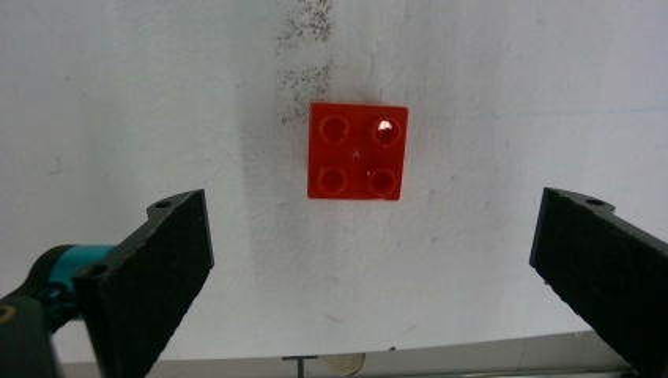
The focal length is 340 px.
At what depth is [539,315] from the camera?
0.613 ft

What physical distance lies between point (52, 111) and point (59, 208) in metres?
0.043

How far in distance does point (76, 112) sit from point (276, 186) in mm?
88

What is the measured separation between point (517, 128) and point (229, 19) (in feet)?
0.435

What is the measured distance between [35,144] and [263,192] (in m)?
0.097

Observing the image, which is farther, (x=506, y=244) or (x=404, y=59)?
(x=506, y=244)

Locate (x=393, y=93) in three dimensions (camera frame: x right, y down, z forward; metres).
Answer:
(0.026, -0.041, 0.147)

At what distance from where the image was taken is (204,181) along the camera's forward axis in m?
0.152

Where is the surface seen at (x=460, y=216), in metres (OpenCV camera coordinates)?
(0.062, 0.014, 0.166)

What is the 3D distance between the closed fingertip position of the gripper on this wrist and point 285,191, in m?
0.054

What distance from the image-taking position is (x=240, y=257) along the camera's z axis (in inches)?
6.46

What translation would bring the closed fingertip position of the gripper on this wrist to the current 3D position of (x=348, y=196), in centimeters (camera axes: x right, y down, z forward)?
(-0.4, -0.4, 0.1)

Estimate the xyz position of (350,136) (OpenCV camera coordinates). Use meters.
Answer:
(0.005, -0.017, 0.110)

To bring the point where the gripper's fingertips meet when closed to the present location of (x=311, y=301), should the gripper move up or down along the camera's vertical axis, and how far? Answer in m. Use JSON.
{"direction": "down", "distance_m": 0.051}

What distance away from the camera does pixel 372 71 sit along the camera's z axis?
0.472 feet

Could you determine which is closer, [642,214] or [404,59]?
[404,59]

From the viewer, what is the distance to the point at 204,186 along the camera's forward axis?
0.502 ft

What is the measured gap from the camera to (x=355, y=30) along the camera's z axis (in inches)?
5.46

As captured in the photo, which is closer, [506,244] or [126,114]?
[126,114]

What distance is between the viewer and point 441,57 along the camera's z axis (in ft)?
0.473

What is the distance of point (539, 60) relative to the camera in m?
0.147

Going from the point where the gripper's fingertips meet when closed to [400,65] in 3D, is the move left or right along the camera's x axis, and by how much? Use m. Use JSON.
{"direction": "right", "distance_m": 0.020}

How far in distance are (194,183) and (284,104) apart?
53 millimetres

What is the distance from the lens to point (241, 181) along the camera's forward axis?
153mm

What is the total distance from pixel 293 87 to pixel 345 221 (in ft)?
0.213
